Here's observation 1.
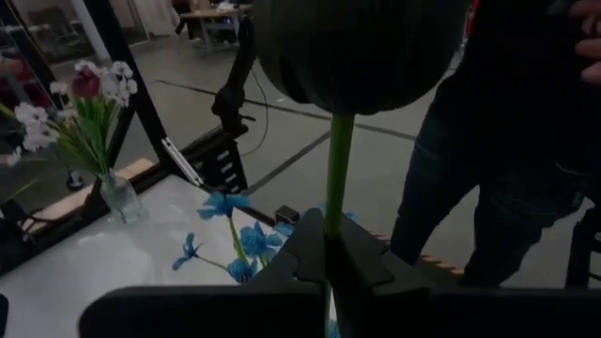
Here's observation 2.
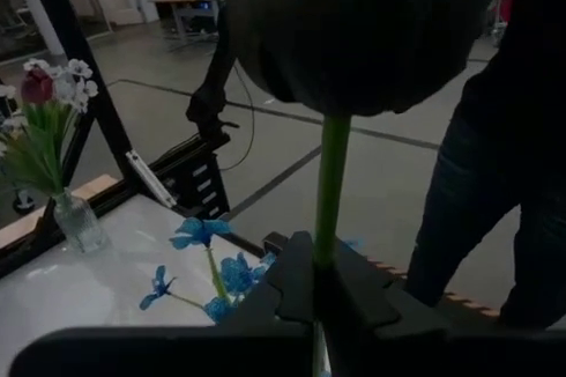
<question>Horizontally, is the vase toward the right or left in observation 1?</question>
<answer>Left.</answer>
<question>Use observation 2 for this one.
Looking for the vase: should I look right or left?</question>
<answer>Left.</answer>
